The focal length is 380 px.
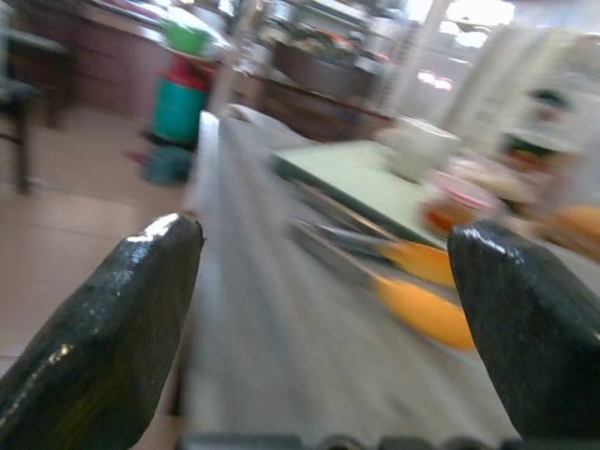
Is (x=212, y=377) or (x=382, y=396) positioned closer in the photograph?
(x=212, y=377)

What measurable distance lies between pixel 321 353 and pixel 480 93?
938mm

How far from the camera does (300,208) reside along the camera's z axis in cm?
40.6

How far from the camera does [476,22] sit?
3.755 ft

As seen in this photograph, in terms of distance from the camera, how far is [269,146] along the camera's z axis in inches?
22.18

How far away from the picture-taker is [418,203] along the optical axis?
50.0 cm

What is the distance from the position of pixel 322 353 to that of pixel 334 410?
0.123 ft

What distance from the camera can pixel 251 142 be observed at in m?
0.554

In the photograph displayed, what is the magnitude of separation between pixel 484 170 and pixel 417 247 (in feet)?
1.338

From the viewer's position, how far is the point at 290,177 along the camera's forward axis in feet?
1.554

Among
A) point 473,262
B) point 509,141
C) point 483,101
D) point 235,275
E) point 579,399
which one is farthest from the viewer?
point 483,101

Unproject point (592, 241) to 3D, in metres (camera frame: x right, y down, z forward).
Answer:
(0.335, 0.026, 0.435)

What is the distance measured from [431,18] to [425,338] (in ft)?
4.478

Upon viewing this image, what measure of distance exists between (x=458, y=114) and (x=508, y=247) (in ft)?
3.440

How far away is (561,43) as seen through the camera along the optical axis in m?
0.808

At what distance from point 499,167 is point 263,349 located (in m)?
0.646

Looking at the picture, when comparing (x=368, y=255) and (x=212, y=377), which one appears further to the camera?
(x=368, y=255)

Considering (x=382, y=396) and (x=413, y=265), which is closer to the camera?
(x=382, y=396)

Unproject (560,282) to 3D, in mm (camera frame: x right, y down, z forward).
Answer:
(45, 11, 65)

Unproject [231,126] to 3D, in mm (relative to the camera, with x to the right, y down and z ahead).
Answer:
(-107, -144, 589)

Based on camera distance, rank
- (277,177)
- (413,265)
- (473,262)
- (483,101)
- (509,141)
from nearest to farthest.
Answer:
(473,262)
(413,265)
(277,177)
(509,141)
(483,101)

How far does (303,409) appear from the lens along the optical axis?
0.635ft

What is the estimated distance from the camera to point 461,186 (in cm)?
41.3
